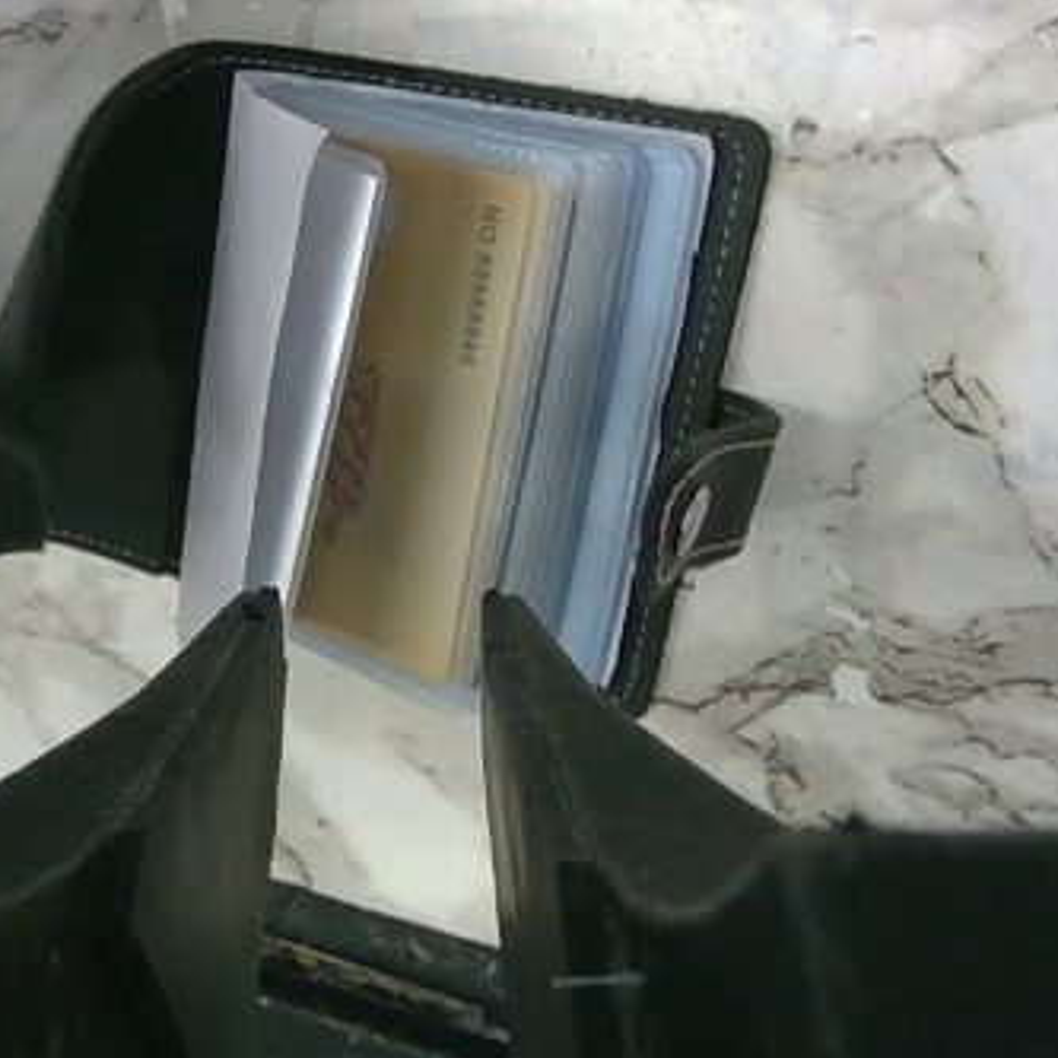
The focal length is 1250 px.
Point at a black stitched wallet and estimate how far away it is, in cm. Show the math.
Location: (125, 325)
Edge pixels: (25, 261), (774, 435)
Size in pixels = sqrt((774 - 25)^2 + (435 - 261)^2) = 769 px
Physical size: about 12.7 cm
Distance from the camera = focal length * physical size / size in pixels = 1250 * 12.7 / 769 = 20.6 cm
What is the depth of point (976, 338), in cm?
18.5
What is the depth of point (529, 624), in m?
0.13
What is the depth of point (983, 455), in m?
0.19
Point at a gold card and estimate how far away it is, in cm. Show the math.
Location: (414, 424)
Edge pixels: (382, 659), (443, 158)
Size in pixels = sqrt((443 - 382)^2 + (659 - 158)^2) = 505 px
Physical size: about 8.5 cm
Distance from the camera = focal length * physical size / size in pixels = 1250 * 8.5 / 505 = 21.0 cm
